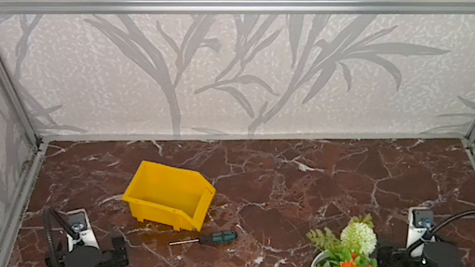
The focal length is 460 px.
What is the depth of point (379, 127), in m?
1.268
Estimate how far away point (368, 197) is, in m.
1.117
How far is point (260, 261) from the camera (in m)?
1.003
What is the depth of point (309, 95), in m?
1.183
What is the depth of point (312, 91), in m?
1.177
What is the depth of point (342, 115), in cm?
123.3
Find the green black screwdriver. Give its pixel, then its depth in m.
(219, 237), 1.019 m
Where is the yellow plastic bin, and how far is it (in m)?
(156, 193), 1.092 m
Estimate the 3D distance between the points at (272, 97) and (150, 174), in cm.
36.9
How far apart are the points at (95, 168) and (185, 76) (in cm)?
32.7
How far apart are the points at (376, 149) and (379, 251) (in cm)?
42.4
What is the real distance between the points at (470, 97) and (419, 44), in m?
0.235
